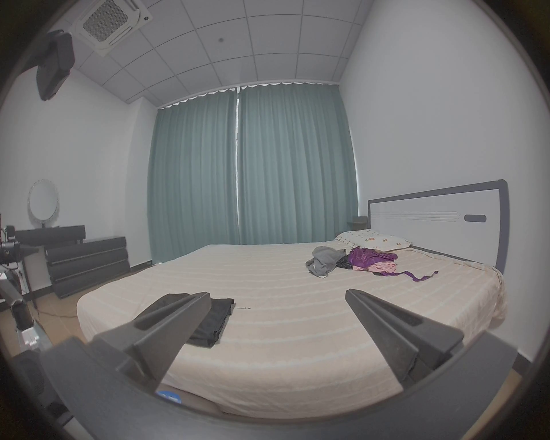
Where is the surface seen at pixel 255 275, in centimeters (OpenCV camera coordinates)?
(-10.6, 29.9, 77.5)

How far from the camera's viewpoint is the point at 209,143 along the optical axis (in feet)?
6.37

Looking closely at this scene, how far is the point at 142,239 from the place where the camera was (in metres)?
1.90

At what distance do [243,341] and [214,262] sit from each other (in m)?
0.78

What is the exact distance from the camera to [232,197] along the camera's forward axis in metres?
1.95

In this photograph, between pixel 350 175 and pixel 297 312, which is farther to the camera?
pixel 350 175

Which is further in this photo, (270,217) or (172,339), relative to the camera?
(270,217)

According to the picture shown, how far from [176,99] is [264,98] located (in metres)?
1.65

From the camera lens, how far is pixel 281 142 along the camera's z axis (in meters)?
1.90

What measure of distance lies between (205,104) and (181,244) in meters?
2.30

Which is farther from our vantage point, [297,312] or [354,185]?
[354,185]

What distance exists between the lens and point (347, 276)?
678 millimetres

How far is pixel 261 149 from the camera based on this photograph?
6.278ft

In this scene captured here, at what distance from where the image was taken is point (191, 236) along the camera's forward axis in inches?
80.08

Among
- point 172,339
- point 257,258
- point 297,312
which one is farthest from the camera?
point 257,258

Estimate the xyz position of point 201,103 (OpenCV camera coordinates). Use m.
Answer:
(-1.219, -1.945, 1.925)

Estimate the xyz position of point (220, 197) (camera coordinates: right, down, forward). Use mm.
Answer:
(-751, -309, 1962)

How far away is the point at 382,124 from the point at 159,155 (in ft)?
10.41

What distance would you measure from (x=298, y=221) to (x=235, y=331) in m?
1.67

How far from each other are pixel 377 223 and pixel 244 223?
1606 millimetres

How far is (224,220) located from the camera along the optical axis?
1.97m

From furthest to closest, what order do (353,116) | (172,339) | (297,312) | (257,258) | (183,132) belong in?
(183,132) > (353,116) > (257,258) > (297,312) > (172,339)

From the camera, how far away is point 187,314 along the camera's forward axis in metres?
0.06
